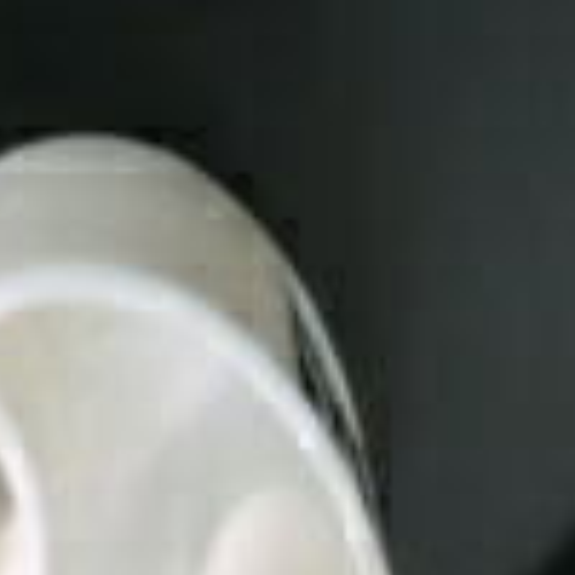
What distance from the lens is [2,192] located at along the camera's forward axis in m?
0.138

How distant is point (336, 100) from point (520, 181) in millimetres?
33

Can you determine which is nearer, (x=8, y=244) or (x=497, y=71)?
(x=8, y=244)

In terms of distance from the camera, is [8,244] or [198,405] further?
[198,405]

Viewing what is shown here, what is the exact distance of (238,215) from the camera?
15.0cm

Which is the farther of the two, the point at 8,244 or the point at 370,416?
the point at 370,416

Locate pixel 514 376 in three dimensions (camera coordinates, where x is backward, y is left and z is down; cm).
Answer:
(-16.5, -4.0, 0.9)

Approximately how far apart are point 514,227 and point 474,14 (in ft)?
0.074

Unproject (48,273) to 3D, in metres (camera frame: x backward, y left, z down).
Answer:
(-0.122, 0.033, -0.001)

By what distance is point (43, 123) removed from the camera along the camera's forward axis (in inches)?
5.75

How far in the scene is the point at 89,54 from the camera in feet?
0.474

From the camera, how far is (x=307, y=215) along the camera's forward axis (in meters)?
0.154

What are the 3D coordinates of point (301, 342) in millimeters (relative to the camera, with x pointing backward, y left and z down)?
(-144, -2, 5)

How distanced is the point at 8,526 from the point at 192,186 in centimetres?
4.6

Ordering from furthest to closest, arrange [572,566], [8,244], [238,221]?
1. [572,566]
2. [238,221]
3. [8,244]

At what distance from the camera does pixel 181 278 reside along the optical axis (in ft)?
0.415

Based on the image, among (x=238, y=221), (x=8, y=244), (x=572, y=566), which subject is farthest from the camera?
(x=572, y=566)

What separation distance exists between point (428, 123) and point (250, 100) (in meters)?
0.030

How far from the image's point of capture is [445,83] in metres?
0.152

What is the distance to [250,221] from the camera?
151mm

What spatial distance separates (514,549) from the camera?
172mm
